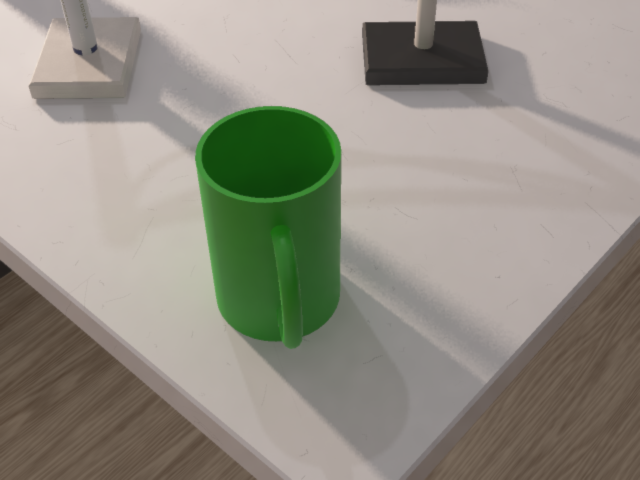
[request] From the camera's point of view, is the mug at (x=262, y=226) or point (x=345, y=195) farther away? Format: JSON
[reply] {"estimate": "point (x=345, y=195)"}
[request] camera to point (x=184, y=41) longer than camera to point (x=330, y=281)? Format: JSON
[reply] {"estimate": true}
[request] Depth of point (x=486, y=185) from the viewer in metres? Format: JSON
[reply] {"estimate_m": 0.578}
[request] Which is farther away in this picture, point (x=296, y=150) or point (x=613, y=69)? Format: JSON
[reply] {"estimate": "point (x=613, y=69)"}
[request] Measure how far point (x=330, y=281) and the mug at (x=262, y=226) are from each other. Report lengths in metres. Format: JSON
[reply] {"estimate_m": 0.071}
